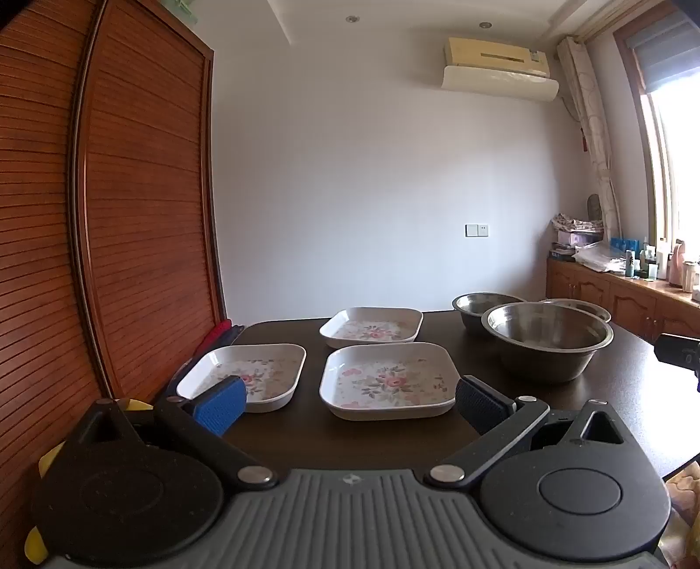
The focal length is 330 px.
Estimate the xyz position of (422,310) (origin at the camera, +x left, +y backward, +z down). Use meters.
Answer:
(-0.450, -2.190, 0.037)

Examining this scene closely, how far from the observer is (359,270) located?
2.155 metres

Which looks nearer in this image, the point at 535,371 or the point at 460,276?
the point at 535,371

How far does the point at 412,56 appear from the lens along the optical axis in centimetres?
177.8

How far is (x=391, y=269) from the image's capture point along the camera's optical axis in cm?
214.0

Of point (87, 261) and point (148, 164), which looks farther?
point (148, 164)

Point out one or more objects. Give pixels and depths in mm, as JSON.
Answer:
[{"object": "tall wooden louvred cabinet", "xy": [131, 197], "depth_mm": 746}]

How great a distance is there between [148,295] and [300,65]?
1944mm

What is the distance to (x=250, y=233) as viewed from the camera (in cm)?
213.2

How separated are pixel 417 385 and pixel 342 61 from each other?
2.316 meters

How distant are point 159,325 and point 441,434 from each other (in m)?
0.920

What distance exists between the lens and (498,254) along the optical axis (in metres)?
2.069

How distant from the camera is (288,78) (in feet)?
6.089

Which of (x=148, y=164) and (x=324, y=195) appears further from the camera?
(x=324, y=195)

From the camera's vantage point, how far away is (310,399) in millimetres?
335

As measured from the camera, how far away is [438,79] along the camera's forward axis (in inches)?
71.24

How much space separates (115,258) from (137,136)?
0.396m

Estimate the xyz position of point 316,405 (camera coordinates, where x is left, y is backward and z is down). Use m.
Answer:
(0.040, -0.323, 0.103)
